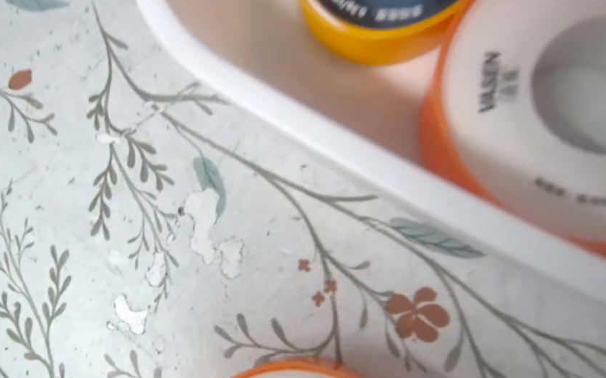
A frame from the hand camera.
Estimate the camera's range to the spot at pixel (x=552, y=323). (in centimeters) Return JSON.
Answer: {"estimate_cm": 14.9}
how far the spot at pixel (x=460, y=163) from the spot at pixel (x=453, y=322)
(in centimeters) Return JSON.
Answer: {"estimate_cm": 4.6}
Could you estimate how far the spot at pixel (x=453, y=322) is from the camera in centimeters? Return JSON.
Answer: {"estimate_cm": 15.0}
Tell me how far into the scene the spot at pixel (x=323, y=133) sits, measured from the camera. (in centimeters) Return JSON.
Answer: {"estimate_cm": 9.5}
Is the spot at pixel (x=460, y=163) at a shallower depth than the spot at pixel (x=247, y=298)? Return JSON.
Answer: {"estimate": true}
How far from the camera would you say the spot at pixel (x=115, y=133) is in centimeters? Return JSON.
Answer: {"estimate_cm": 17.2}
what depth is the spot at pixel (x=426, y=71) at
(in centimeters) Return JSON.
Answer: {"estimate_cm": 16.2}
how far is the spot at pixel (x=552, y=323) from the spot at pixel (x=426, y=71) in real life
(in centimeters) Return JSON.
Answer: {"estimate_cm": 7.4}
